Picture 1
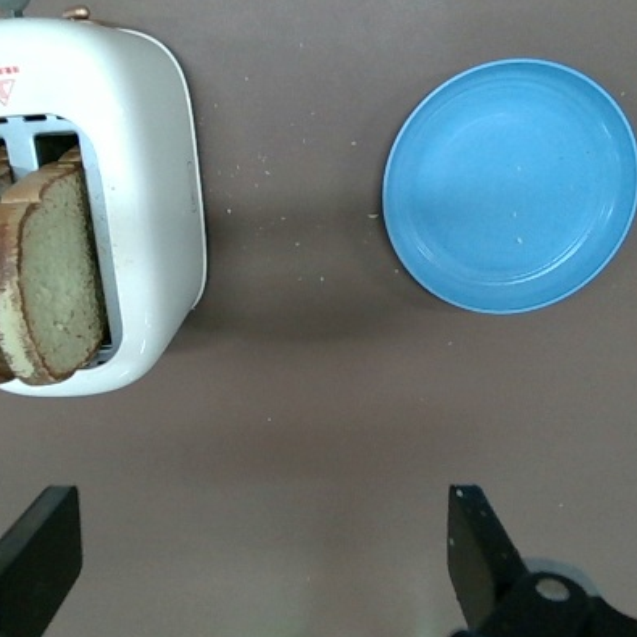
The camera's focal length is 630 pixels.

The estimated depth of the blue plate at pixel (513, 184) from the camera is 0.498 m.
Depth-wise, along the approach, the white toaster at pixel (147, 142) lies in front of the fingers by 0.205 m.
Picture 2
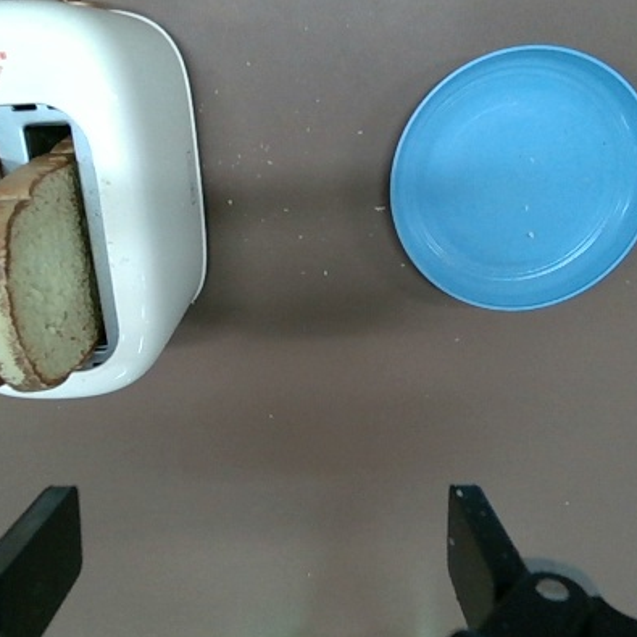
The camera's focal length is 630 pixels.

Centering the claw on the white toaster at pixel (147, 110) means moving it 0.078 m left and 0.130 m up.
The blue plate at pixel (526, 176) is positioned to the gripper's right.
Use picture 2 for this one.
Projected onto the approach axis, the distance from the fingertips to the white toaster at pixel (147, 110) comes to 0.194 m.
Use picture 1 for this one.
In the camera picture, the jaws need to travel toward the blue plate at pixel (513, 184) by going up.
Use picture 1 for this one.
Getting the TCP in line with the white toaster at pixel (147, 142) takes 0.081 m left and 0.113 m up.
